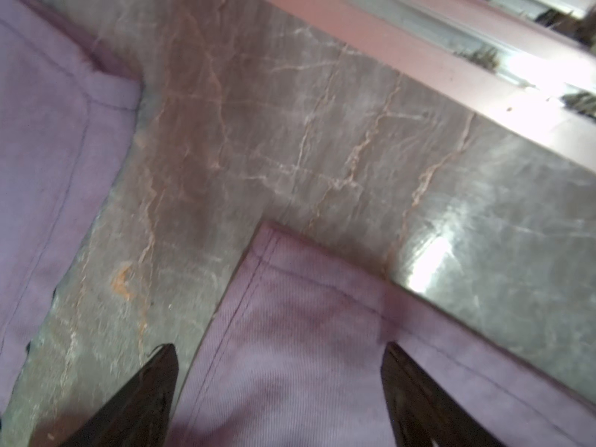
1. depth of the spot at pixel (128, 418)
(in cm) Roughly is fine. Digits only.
6
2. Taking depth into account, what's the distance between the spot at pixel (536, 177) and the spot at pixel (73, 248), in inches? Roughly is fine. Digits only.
8
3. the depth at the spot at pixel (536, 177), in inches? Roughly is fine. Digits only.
4
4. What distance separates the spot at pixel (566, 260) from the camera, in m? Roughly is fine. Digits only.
0.10
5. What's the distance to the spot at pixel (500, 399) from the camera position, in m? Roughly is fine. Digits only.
0.11
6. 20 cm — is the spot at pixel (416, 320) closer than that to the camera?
Yes.
